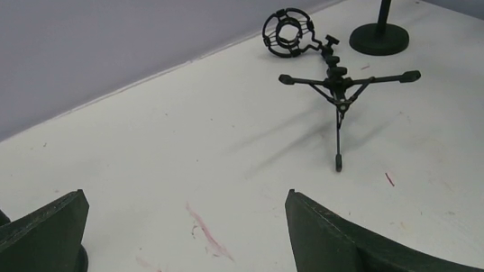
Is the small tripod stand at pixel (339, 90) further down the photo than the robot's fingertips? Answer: no
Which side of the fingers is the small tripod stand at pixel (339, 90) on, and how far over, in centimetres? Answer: right by 20.6
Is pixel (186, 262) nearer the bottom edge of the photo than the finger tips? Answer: yes
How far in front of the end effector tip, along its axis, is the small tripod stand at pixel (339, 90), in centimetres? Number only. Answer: 31.6
